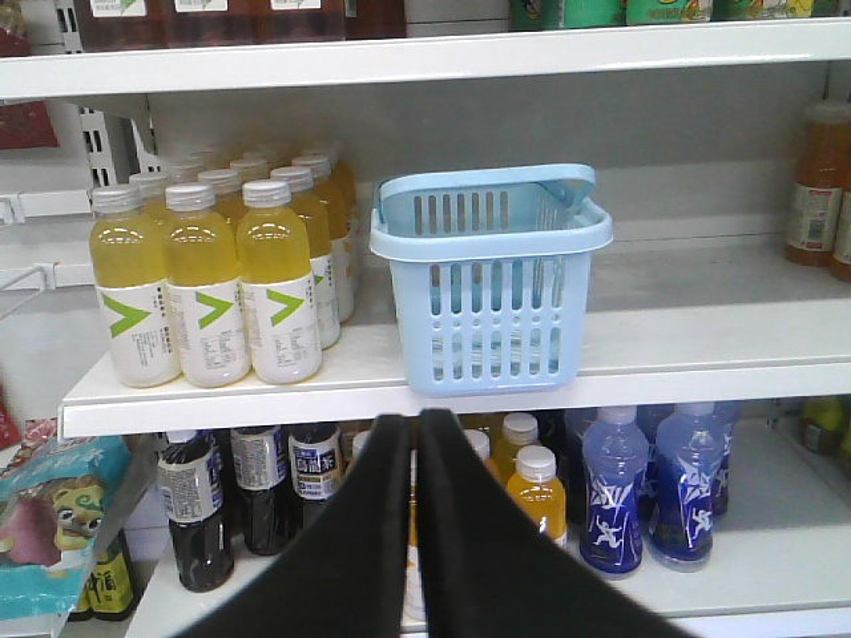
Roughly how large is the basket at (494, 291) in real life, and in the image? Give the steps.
True span ≈ 19.0 cm
Opposite edges: (486, 170), (501, 390)
Apparent span = √((501 - 486)² + (390 - 170)²) = 221 px
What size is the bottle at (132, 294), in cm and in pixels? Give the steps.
True span ≈ 18.4 cm
Opposite edges: (117, 186), (146, 386)
Apparent span = √((146 - 117)² + (386 - 186)²) = 202 px
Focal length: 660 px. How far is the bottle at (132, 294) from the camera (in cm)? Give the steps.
Distance = focal length · true span / apparent span = 660 · 18.4 / 202 = 60.1 cm
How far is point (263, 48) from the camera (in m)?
0.49
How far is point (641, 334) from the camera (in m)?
0.68
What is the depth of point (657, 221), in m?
0.91
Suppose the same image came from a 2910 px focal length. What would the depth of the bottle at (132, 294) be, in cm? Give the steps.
Distance = focal length · true span / apparent span = 2910 · 18.4 / 202 = 265.1 cm
